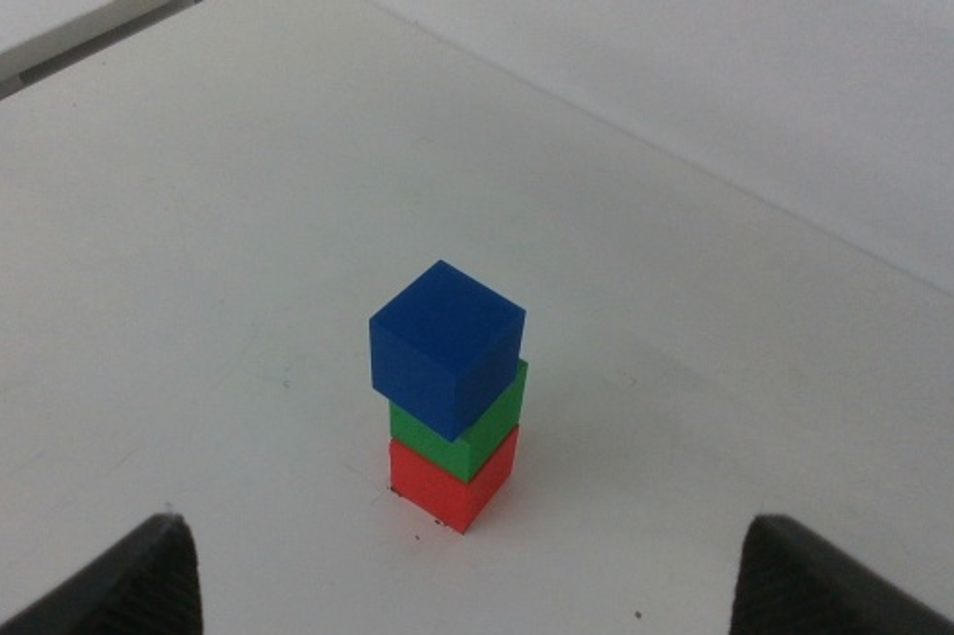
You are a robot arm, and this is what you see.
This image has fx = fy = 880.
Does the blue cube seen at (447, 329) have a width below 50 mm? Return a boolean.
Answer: false
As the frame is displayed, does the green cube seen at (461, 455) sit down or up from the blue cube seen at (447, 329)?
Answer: down
